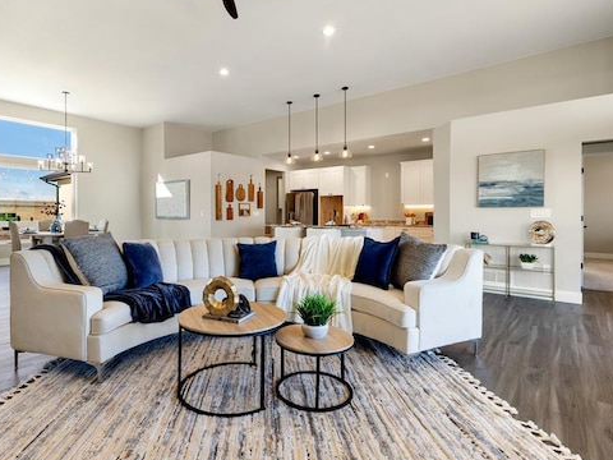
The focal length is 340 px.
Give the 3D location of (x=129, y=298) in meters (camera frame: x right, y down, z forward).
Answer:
(-1.42, 0.54, 2.55)

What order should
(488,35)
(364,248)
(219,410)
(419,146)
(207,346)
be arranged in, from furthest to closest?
(419,146), (488,35), (364,248), (207,346), (219,410)

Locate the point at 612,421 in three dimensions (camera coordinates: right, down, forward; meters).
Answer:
(1.74, 1.10, 2.17)

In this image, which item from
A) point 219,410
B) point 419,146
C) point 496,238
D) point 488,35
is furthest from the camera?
point 419,146

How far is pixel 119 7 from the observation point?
11.1ft

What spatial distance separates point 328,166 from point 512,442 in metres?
7.77

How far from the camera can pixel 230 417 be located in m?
1.93

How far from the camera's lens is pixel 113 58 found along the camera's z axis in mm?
4507

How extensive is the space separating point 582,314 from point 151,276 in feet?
16.1

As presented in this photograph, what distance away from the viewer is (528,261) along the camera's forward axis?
16.7 ft

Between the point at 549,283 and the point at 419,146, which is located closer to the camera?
the point at 549,283

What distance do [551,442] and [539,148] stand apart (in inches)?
169

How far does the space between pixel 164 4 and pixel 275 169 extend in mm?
5413

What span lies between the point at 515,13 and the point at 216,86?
171 inches

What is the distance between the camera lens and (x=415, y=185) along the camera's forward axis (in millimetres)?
7910

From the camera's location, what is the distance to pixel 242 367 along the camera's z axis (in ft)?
8.53

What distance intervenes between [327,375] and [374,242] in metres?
1.62

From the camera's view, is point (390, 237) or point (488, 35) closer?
point (488, 35)

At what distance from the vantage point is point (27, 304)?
7.69 ft

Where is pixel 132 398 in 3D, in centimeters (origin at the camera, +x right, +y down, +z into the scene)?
(-112, 107, 206)

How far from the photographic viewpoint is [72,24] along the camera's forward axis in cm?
364

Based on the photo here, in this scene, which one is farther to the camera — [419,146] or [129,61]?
[419,146]

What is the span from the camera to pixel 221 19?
12.4 feet
